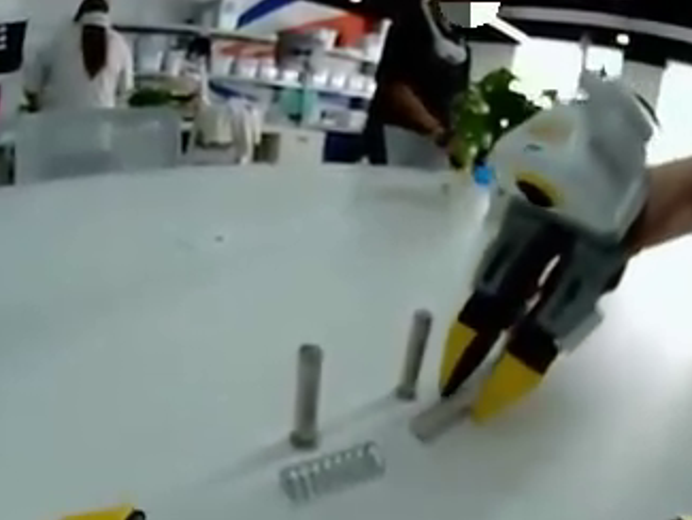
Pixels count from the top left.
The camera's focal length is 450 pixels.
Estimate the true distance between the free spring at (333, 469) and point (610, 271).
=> 180 mm
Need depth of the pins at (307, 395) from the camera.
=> 216 mm
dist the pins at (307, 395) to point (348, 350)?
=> 118 mm
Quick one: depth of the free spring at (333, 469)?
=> 204 mm
